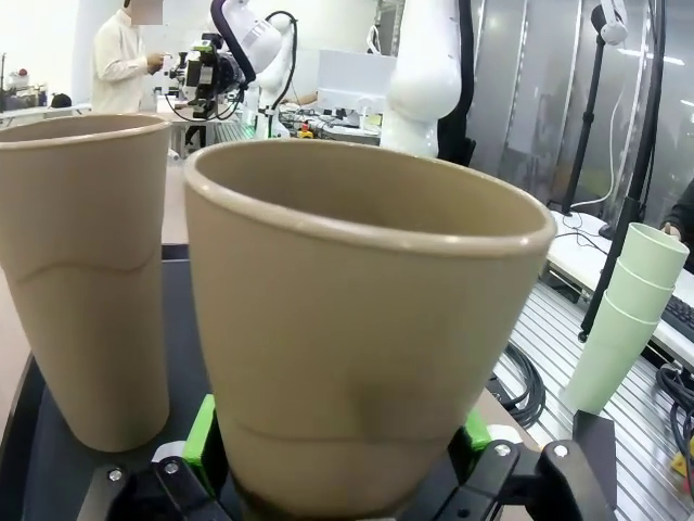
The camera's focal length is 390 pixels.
Operator: Estimate depth: the point at x=24, y=326. Give it in inches. Leave out the unit.
Robot: 5.0
Operator: Which of these is closer to the viewer: the point at x=664, y=124 or the point at x=427, y=331?
Robot: point at x=427, y=331
Operator: what depth is the point at x=576, y=265 at
Give it in inches. Leave out the unit.
Robot: 27.8
Operator: Depth estimate for the point at x=592, y=137, please. Give it in inches. Leave out the unit.
Robot: 83.1
